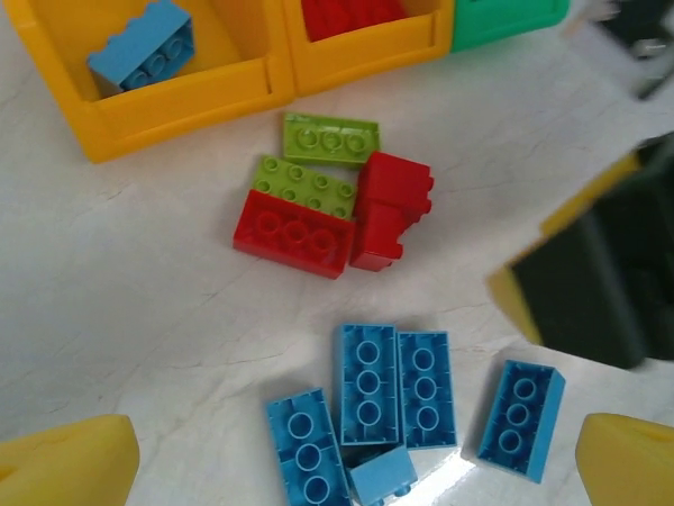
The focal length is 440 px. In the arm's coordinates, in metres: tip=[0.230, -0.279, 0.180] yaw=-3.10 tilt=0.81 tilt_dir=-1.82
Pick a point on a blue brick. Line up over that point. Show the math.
Blue brick: at (306, 443)
Where the gripper would land: (275, 424)
Gap right in the picture ~ 0.016 m
Gap up in the picture ~ -0.009 m
Picture right, in the arm's axes = (cos(yaw), sin(yaw)) = (cos(-3.10), sin(-3.10)) = (-0.999, -0.042)
Picture up, in the arm's axes = (-sin(yaw), cos(yaw)) = (0.042, -0.999)
Move = gap right * picture right + gap up * picture up = 0.016 * (-0.999, -0.042) + (-0.009) * (0.042, -0.999) = (-0.016, 0.008) m
Goal = tip + move = (0.230, -0.279) + (-0.016, 0.008) = (0.214, -0.271) m
Distance to move = sqrt((-0.016)**2 + 0.008**2) = 0.018 m
Lined up to begin with (within 0.02 m)? 0.018 < 0.02, so yes
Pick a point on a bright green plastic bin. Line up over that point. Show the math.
Bright green plastic bin: at (483, 21)
Where the gripper would land: (275, 424)
Gap right in the picture ~ 0.129 m
Gap up in the picture ~ 0.267 m
Picture right, in the arm's axes = (cos(yaw), sin(yaw)) = (cos(-3.10), sin(-3.10)) = (-0.999, -0.042)
Picture up, in the arm's axes = (-sin(yaw), cos(yaw)) = (0.042, -0.999)
Move = gap right * picture right + gap up * picture up = 0.129 * (-0.999, -0.042) + 0.267 * (0.042, -0.999) = (-0.118, -0.272) m
Goal = tip + move = (0.230, -0.279) + (-0.118, -0.272) = (0.112, -0.551) m
Distance to move = sqrt((-0.118)**2 + (-0.272)**2) = 0.296 m
Lined up to begin with (within 0.02 m)? 0.296 >= 0.02, so no
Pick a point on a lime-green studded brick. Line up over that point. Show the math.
Lime-green studded brick: at (281, 179)
Where the gripper would land: (275, 424)
Gap right in the picture ~ -0.002 m
Gap up in the picture ~ 0.141 m
Picture right, in the arm's axes = (cos(yaw), sin(yaw)) = (cos(-3.10), sin(-3.10)) = (-0.999, -0.042)
Picture up, in the arm's axes = (-sin(yaw), cos(yaw)) = (0.042, -0.999)
Move = gap right * picture right + gap up * picture up = -0.002 * (-0.999, -0.042) + 0.141 * (0.042, -0.999) = (0.008, -0.141) m
Goal = tip + move = (0.230, -0.279) + (0.008, -0.141) = (0.238, -0.420) m
Distance to move = sqrt(0.008**2 + (-0.141)**2) = 0.141 m
Lined up to begin with (within 0.02 m)? 0.141 >= 0.02, so no
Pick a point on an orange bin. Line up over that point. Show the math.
Orange bin: at (238, 73)
Where the gripper would land: (275, 424)
Gap right in the picture ~ -0.032 m
Gap up in the picture ~ 0.183 m
Picture right, in the arm's axes = (cos(yaw), sin(yaw)) = (cos(-3.10), sin(-3.10)) = (-0.999, -0.042)
Picture up, in the arm's axes = (-sin(yaw), cos(yaw)) = (0.042, -0.999)
Move = gap right * picture right + gap up * picture up = -0.032 * (-0.999, -0.042) + 0.183 * (0.042, -0.999) = (0.040, -0.181) m
Goal = tip + move = (0.230, -0.279) + (0.040, -0.181) = (0.270, -0.460) m
Distance to move = sqrt(0.040**2 + (-0.181)**2) = 0.185 m
Lined up to begin with (within 0.02 m)? 0.185 >= 0.02, so no
